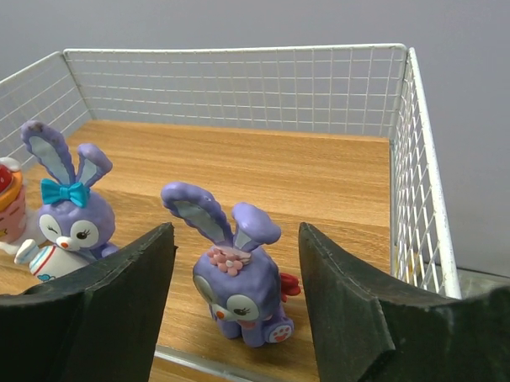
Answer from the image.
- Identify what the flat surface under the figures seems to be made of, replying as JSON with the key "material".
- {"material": "wood"}
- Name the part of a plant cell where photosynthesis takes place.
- Photosynthesis takes place in the chloroplasts.
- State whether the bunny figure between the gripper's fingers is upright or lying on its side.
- Upright
- Can you tell me the distance from the gripper's fingers to the upright bunny at column 236, row 284?
- about 0.033 metres
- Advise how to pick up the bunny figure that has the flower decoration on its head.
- Grip it gently around the body rather than by its long ears.
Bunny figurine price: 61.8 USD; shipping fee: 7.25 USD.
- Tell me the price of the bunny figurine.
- The bunny figurine costs 61.8 USD.
